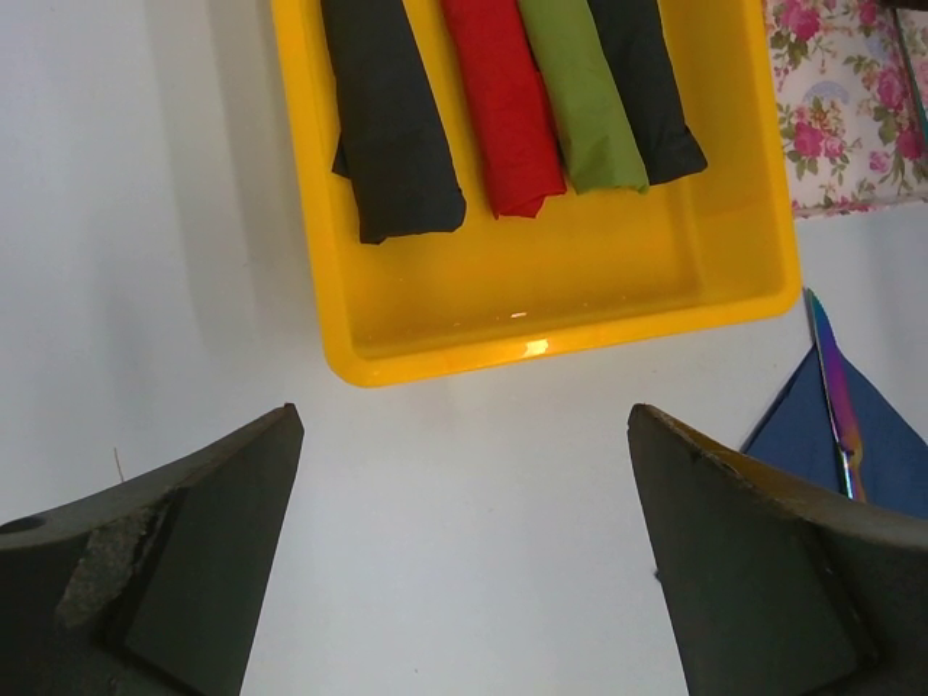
The remaining forward travel before the fingers are even with the navy napkin at (790,441) is 10.7 cm.
Distance from the fingertips to the yellow tray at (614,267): 21.5 cm.
The off-center distance of the navy napkin at (790,441) from the gripper centerline is 21.3 cm right.
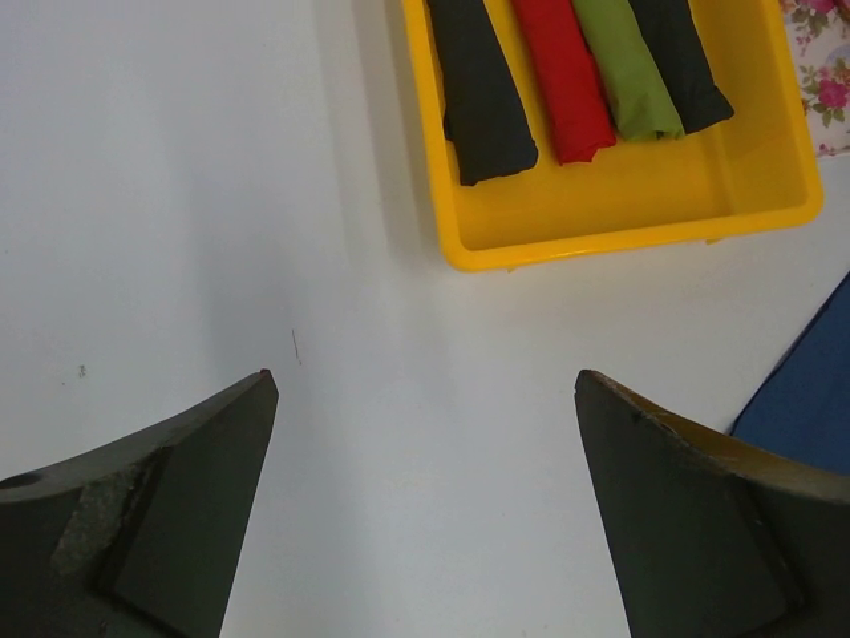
The remaining forward travel before the fingers are even with the yellow tray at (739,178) is 23.7 cm.
The off-center distance of the yellow tray from the gripper centerline is 22.8 cm right.
